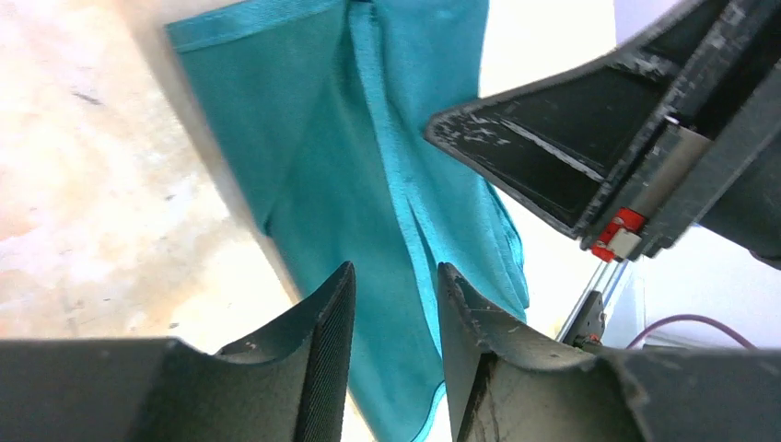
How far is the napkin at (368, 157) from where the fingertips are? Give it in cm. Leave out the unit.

7.5

